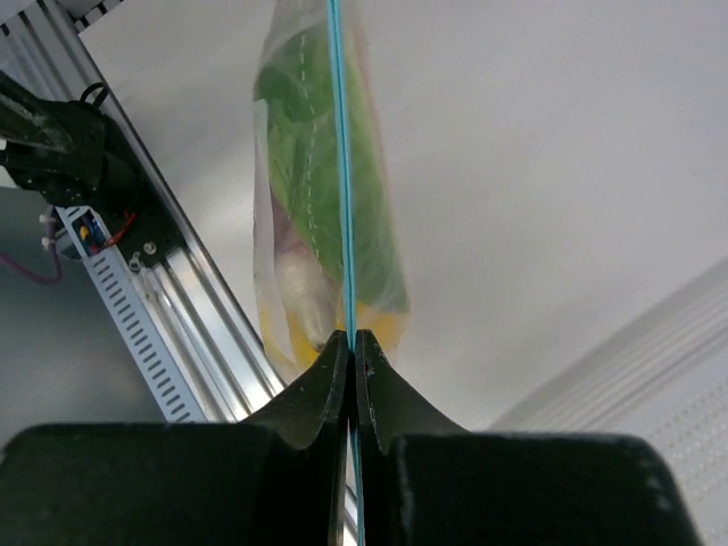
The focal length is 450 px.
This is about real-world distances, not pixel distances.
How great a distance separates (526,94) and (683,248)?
22.0cm

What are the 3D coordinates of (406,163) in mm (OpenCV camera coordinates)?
(46, -123, 481)

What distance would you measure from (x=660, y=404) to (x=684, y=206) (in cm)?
19.3

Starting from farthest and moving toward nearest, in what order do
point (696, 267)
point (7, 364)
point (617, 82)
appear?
point (7, 364) → point (617, 82) → point (696, 267)

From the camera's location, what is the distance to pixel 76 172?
1.333ft

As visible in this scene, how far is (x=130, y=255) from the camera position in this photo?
508 mm

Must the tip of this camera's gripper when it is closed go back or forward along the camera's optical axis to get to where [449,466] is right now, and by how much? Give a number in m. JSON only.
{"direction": "back", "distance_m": 0.117}

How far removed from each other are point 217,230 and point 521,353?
1.153ft

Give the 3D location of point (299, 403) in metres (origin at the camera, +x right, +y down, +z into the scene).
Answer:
(-0.012, 0.024, 0.085)

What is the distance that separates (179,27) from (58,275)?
1.112 feet

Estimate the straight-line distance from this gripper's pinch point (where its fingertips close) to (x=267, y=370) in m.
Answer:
0.347

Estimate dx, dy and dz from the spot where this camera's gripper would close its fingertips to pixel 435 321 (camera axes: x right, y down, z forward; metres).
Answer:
(0.076, 0.025, 0.305)

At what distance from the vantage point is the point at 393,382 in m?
0.097

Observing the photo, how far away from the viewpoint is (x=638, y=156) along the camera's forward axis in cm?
44.6

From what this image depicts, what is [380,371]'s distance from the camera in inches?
4.09

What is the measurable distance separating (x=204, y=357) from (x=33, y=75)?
1.447 feet

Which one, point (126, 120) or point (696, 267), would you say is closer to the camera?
point (696, 267)

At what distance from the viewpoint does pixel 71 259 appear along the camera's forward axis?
528 millimetres

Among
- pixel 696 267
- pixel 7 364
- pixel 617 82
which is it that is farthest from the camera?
pixel 7 364

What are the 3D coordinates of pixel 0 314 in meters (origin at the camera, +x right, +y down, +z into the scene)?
(-0.438, 0.045, 0.531)

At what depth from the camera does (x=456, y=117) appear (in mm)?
481

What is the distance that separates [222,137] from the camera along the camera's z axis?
0.520 meters

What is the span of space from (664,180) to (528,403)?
10.24 inches

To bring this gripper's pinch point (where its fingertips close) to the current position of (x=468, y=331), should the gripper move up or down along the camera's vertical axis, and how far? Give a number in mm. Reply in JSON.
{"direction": "down", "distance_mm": 35}

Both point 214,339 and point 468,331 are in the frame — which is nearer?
point 468,331

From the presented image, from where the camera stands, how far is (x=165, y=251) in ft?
1.646

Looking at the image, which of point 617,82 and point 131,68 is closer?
point 617,82
